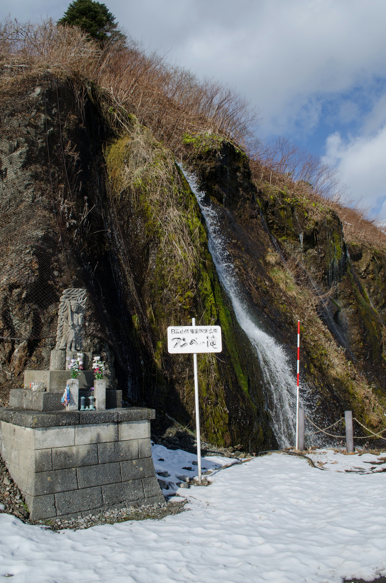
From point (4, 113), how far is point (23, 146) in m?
0.95

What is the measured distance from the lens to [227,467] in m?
6.44

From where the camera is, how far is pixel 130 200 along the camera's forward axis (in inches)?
372

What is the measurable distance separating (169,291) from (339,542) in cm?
570

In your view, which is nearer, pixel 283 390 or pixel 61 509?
pixel 61 509

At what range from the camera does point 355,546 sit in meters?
3.47

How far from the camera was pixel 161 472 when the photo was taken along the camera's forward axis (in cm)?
574

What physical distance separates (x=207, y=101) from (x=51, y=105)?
8.69m

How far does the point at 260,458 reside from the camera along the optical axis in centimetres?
726

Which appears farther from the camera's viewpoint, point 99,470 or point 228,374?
point 228,374

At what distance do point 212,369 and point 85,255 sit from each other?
3.69 meters

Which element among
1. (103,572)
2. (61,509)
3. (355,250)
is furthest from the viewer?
(355,250)

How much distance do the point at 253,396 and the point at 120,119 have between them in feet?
27.4

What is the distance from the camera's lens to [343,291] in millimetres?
16656

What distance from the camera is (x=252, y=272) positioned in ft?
39.1

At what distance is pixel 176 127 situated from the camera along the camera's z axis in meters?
13.5

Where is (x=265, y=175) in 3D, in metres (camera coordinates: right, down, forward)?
(3.26, -5.24, 17.38)

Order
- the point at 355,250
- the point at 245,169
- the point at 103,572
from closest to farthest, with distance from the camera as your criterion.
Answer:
the point at 103,572 → the point at 245,169 → the point at 355,250

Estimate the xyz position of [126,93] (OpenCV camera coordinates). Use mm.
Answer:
(-2138, -6355, 12336)

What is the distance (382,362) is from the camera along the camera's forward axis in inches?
649

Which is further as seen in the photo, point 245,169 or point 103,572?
point 245,169

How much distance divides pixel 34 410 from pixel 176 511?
210cm

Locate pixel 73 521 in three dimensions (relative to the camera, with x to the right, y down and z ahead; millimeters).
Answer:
(-1244, 2395, 4004)
